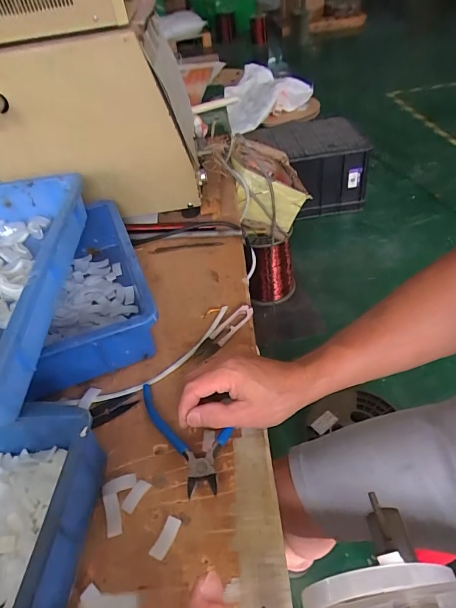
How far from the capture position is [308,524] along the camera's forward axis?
1.803 ft

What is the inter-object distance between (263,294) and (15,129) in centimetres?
106.6

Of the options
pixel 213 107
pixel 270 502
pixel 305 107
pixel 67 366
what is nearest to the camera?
pixel 270 502

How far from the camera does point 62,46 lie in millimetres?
514

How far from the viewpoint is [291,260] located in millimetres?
1543

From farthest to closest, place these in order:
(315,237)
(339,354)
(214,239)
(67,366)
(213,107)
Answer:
(315,237), (213,107), (214,239), (67,366), (339,354)

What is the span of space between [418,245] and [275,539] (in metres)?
1.711

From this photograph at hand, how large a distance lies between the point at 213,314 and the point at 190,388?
16.1 centimetres

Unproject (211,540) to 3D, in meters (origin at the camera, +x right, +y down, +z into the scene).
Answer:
(-0.014, 0.199, 0.331)

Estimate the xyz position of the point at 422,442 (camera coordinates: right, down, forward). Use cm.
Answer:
(22.0, 15.6, 44.3)

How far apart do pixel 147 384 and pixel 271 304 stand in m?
1.124

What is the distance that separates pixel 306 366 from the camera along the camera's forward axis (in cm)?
38.9

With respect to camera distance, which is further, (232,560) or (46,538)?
(232,560)

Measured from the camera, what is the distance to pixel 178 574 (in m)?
0.316

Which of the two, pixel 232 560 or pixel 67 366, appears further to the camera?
pixel 67 366

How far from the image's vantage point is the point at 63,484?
303 millimetres

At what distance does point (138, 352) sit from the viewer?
0.466 metres

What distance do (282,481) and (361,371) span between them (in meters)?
0.244

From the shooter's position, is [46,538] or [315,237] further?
[315,237]

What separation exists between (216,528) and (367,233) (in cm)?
171.0

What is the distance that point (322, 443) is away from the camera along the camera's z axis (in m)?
0.543

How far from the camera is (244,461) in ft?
1.242

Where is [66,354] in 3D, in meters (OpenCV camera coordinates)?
(-0.169, 0.053, 0.411)
